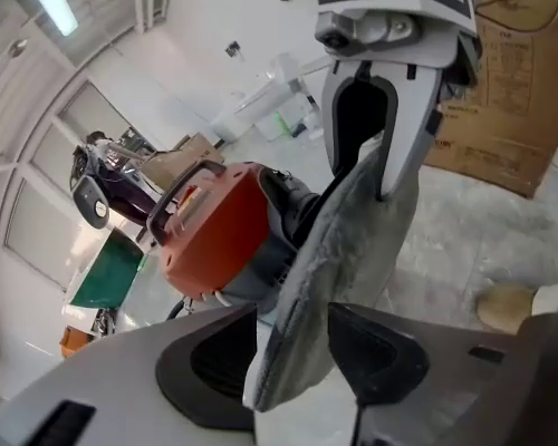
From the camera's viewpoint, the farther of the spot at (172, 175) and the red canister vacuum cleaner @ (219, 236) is the spot at (172, 175).
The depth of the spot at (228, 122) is 7.4 ft.
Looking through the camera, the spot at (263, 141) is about 5.4 ft away.
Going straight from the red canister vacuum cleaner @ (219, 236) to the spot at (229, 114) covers 8.8 ft.
